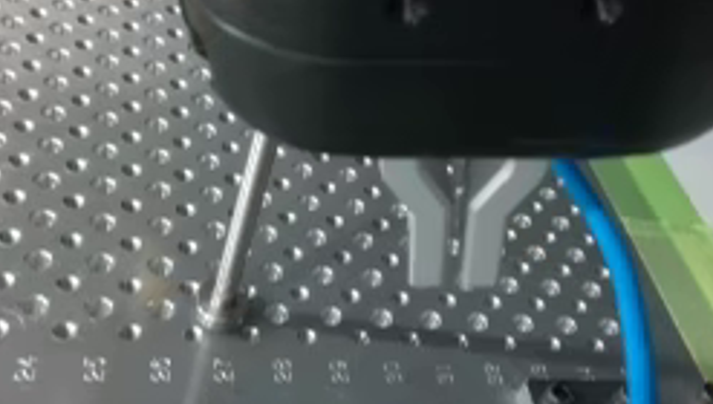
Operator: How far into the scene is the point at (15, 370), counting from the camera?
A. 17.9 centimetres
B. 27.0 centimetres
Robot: B. 27.0 centimetres
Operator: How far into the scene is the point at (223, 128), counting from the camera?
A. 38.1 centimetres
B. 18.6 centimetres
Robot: A. 38.1 centimetres
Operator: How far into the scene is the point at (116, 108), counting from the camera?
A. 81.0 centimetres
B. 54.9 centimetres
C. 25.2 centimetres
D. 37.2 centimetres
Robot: D. 37.2 centimetres
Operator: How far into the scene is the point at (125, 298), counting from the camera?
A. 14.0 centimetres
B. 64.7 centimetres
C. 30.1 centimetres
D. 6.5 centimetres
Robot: C. 30.1 centimetres
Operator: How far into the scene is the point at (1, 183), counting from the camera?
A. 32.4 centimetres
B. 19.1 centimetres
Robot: A. 32.4 centimetres
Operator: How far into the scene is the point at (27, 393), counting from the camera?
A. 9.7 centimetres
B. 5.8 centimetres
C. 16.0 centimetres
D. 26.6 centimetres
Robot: D. 26.6 centimetres
